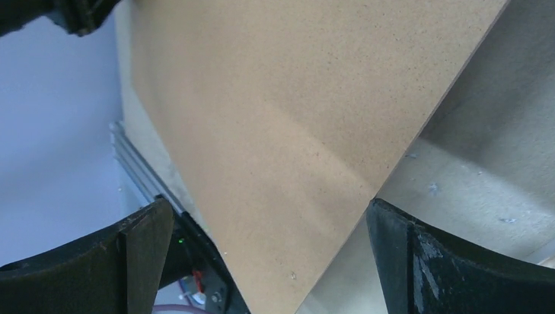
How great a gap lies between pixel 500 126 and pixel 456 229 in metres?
0.06

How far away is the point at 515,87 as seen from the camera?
140mm

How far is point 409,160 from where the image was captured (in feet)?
0.60

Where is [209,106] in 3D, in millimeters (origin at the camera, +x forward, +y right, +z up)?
(296, -60, 45)

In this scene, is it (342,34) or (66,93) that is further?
(66,93)

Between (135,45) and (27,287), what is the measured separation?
1.392 ft

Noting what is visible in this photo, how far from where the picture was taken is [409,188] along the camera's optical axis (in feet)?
0.62

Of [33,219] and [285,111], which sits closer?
[285,111]

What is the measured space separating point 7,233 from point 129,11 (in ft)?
1.50

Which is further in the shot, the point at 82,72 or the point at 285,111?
the point at 82,72

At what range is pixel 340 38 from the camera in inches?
6.74

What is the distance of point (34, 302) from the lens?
0.06 m

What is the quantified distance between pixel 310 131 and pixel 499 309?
5.76 inches

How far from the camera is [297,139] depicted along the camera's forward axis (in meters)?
0.21

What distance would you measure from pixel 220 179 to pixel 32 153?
0.42 meters

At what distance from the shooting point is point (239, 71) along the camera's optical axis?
249 mm

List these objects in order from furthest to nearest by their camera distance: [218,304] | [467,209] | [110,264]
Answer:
[218,304]
[467,209]
[110,264]

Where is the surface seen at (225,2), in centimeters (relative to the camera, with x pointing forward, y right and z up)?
(24.6, -3.8, 11.3)

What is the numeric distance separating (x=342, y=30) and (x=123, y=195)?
621 mm

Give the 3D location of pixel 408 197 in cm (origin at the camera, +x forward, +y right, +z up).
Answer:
(19.0, 7.5, -2.3)

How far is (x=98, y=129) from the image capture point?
0.59 meters

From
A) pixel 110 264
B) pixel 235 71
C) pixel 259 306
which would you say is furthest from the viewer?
pixel 259 306

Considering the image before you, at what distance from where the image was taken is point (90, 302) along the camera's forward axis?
3.17 inches
